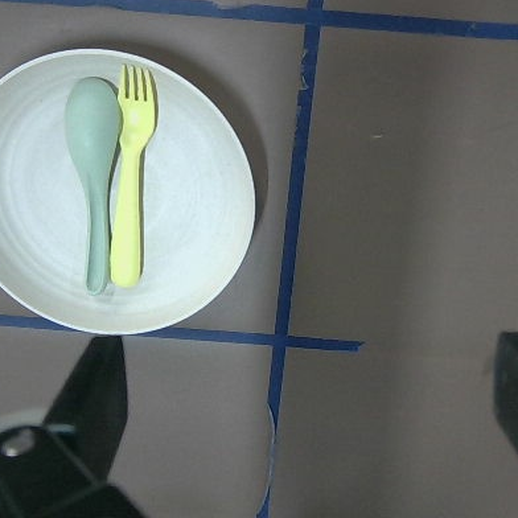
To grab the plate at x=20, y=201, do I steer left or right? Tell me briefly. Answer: Pretty sure it's left.
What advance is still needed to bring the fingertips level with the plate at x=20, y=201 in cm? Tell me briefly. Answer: That'd be 27.0 centimetres.
